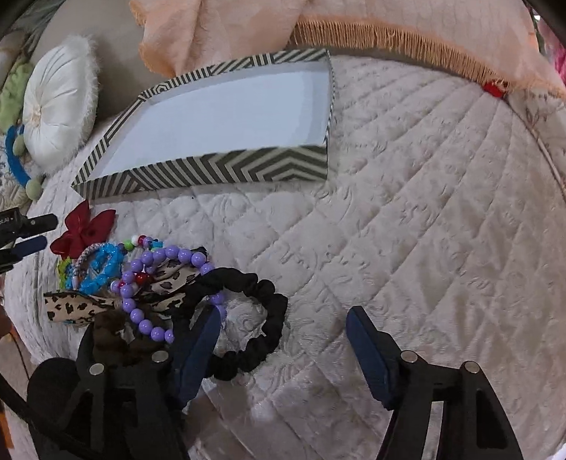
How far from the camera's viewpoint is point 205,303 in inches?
5.15

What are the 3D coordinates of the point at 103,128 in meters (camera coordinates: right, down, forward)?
(-0.427, -0.258, 0.399)

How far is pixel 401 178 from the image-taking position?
0.161 metres

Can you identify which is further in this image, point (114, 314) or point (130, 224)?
point (130, 224)

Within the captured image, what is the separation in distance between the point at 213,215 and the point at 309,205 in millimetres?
74

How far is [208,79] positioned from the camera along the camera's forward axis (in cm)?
30.4

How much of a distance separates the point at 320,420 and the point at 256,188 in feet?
0.542

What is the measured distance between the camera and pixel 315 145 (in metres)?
0.140

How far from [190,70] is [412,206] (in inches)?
18.02

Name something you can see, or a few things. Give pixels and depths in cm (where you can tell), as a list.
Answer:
- cream quilted bed cover (408, 216): 14.4 cm
- leopard-print ribbon (76, 305)
- purple bead bracelet (152, 281)
- black fabric scrunchie (254, 322): 12.7 cm
- shallow rectangular box (216, 171): 17.3 cm

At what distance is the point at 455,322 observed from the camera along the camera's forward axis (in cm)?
10.2

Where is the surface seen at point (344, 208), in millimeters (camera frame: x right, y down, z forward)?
(42, -15, 157)

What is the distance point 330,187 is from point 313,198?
0.055 ft

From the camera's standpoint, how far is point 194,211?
0.599 ft

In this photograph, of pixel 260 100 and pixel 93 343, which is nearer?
pixel 93 343

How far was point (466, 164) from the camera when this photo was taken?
158 millimetres

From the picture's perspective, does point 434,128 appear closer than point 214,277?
No

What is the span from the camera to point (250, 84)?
283 millimetres
